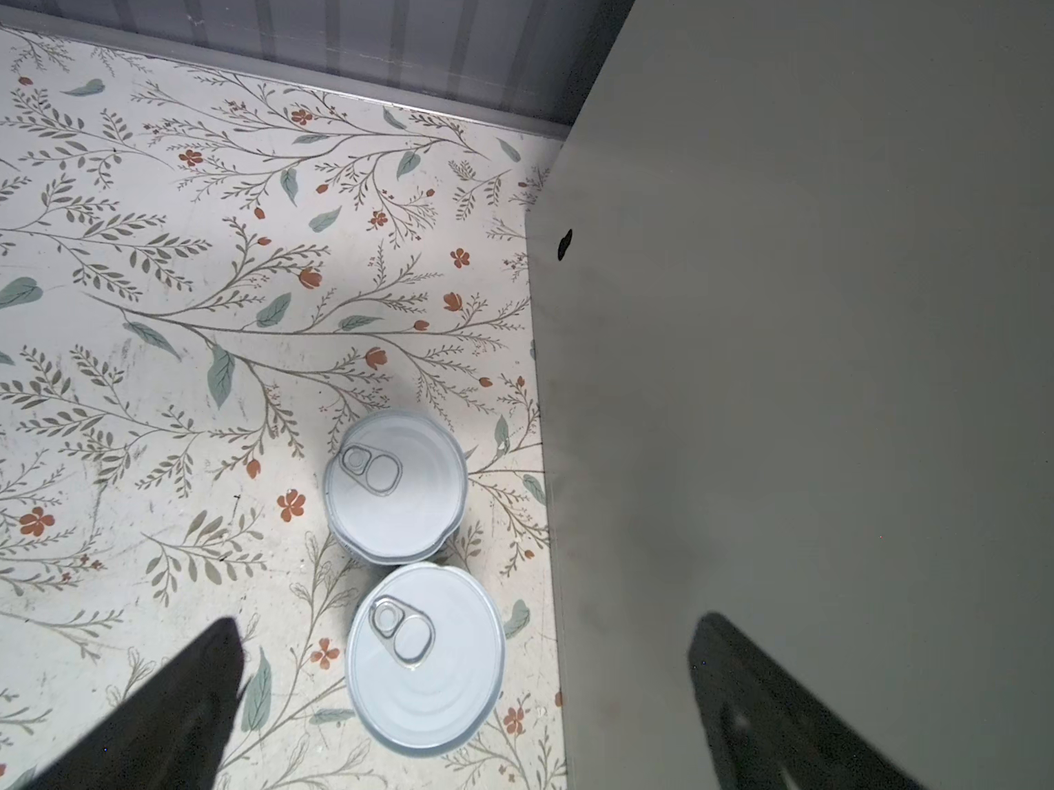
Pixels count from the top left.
Q: Set the gripper width for the can at pixel x=427, y=650: how wide is it?
A: 7.3 cm
Q: Report the depth value at the can at pixel x=427, y=650.
A: 21.5 cm
